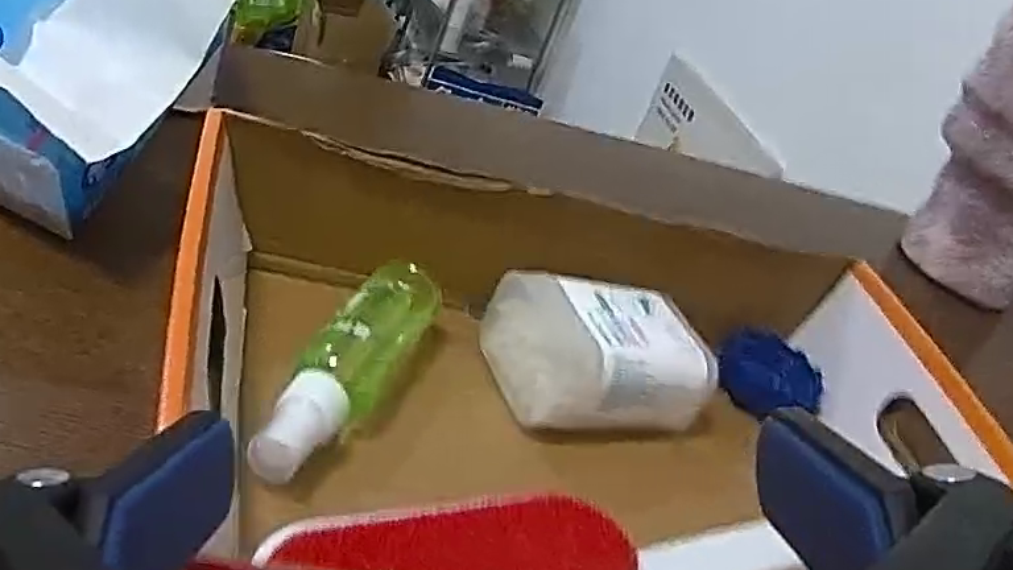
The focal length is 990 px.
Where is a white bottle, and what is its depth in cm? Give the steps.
Pixel: (581, 352)
Edges: (481, 349), (710, 354)
Size in pixels = √((710 − 481)² + (354 − 349)²) = 229 px
Physical size ≈ 9.7 cm
Depth = focal length × physical size ÷ size in pixels = 990 × 9.7 ÷ 229 = 41.9 cm
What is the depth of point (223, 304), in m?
0.342
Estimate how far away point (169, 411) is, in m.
0.228
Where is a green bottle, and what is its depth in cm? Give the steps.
Pixel: (354, 359)
Edges: (307, 346), (377, 404)
Size in pixels = √((377 − 307)² + (404 − 346)²) = 91 px
Physical size ≈ 3.3 cm
Depth = focal length × physical size ÷ size in pixels = 990 × 3.3 ÷ 91 = 35.9 cm
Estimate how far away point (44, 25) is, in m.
0.388
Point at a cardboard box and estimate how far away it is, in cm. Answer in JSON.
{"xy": [426, 180], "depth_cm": 42.0}
